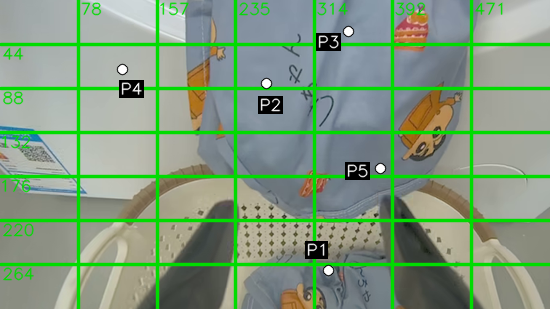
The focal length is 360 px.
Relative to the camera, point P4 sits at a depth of 0.253 m.
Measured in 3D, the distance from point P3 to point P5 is 0.088 m.
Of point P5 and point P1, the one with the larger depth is point P1.
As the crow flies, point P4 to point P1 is 0.241 m.
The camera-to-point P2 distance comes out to 0.194 m.
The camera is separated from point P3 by 0.179 m.
